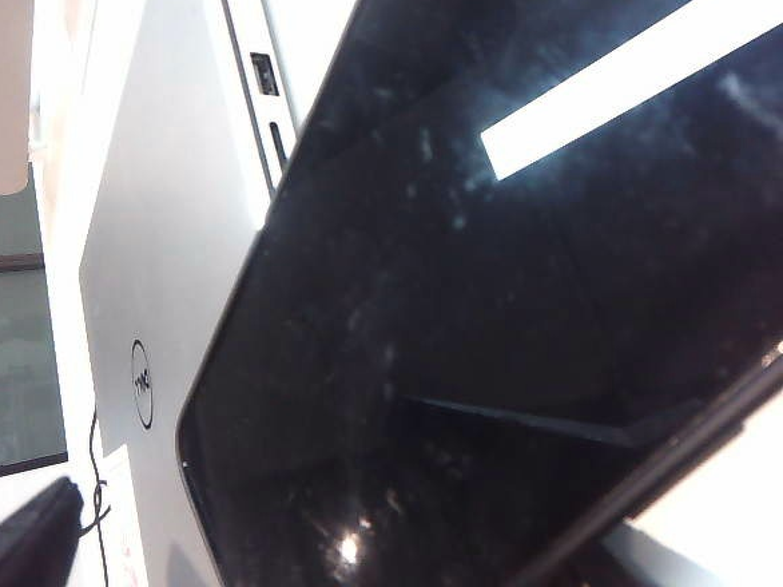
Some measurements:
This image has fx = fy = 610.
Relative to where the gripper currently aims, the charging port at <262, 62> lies 0.8 inches left and 1.6 inches up.
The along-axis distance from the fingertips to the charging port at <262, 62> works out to 4.3 inches.
